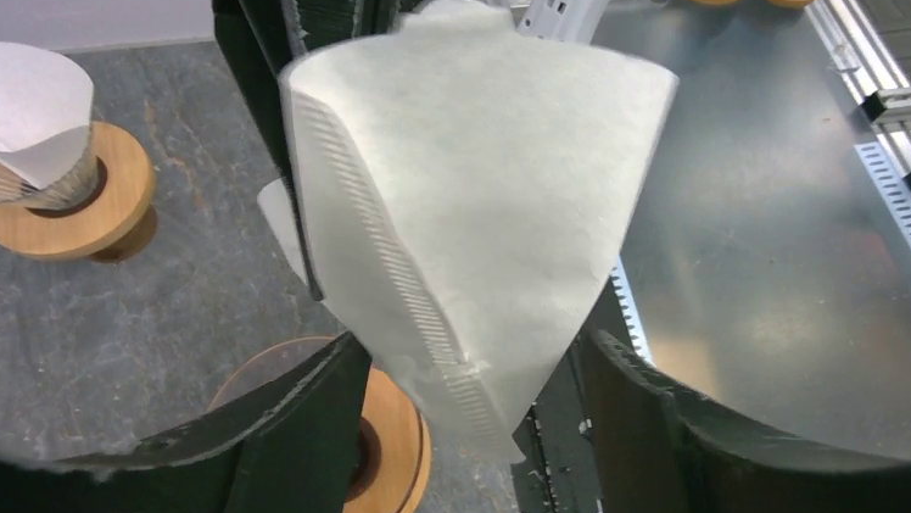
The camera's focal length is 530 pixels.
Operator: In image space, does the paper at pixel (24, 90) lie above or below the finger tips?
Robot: above
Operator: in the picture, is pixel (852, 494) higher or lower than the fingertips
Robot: lower
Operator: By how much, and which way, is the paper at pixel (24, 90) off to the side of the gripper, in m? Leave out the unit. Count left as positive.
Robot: 0.281
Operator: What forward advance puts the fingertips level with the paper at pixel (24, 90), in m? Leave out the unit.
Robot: 0.216
